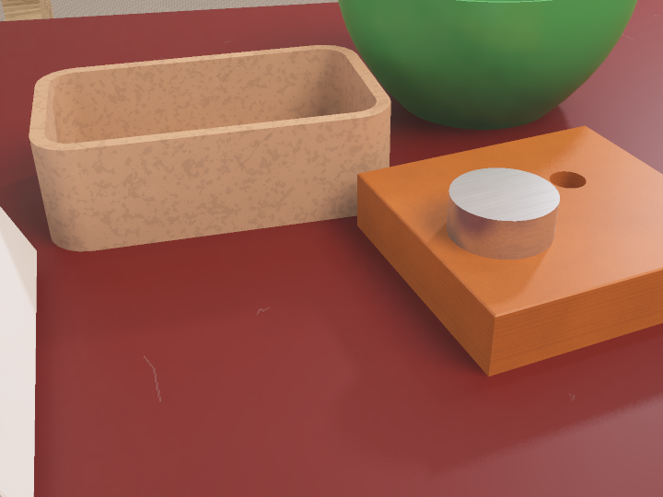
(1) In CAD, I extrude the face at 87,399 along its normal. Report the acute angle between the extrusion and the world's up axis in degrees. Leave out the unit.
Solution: 0
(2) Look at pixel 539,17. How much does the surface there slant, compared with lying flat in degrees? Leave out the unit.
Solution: 87
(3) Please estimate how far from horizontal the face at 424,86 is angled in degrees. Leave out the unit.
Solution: 59
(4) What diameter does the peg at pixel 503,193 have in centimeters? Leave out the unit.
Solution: 3.4
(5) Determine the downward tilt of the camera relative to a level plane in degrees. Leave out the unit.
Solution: 33
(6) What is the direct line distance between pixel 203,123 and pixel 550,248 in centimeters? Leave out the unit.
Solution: 17.1
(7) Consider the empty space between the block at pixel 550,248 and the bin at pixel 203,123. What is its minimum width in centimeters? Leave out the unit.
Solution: 0.6
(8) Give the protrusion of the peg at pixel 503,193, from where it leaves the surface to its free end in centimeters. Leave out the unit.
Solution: 1.4
